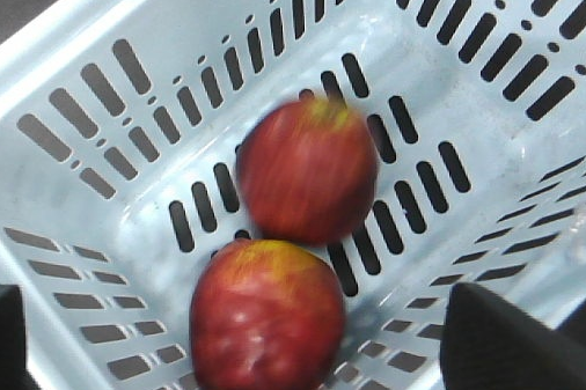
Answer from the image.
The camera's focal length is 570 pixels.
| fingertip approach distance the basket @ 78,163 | 16.2 cm |
